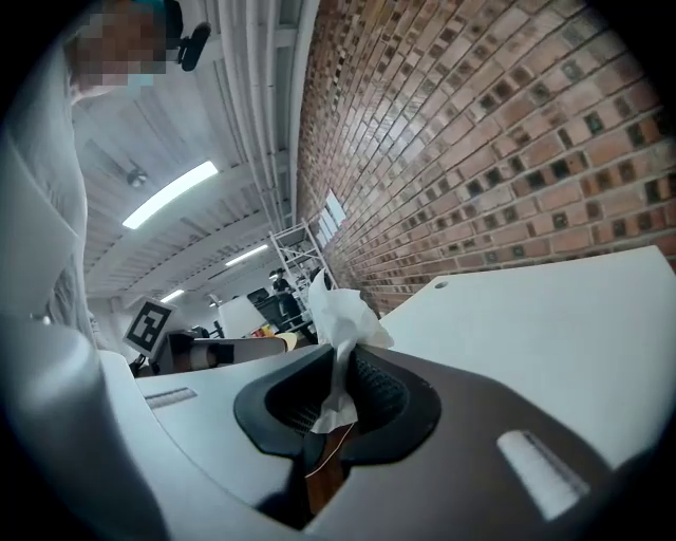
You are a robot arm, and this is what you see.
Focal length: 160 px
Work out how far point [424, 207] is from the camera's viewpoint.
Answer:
approx. 614 mm
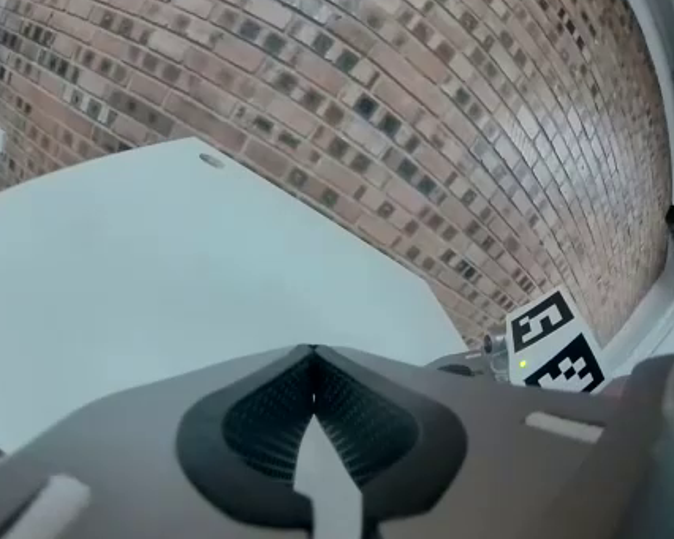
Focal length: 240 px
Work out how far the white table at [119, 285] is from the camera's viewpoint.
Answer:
approx. 145 mm
